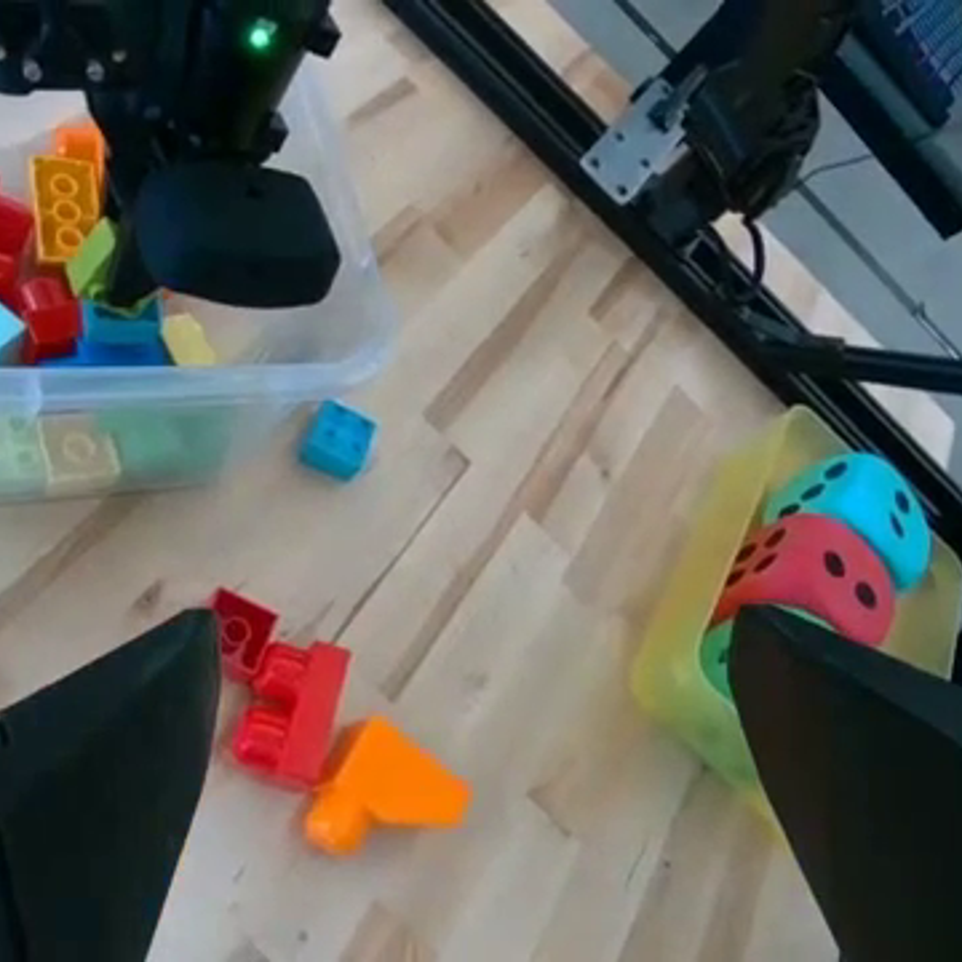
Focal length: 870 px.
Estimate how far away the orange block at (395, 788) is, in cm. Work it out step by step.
Real size ≈ 5.8 cm
Endpoints: (344, 854), (425, 751)
Size in pixels = sqrt((425 - 344)^2 + (854 - 751)^2) = 131 px
Depth = focal length * real size / size in pixels = 870 * 5.8 / 131 = 38.5 cm
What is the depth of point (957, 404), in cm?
252.3
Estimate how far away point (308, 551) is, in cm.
45.6
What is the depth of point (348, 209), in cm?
36.1
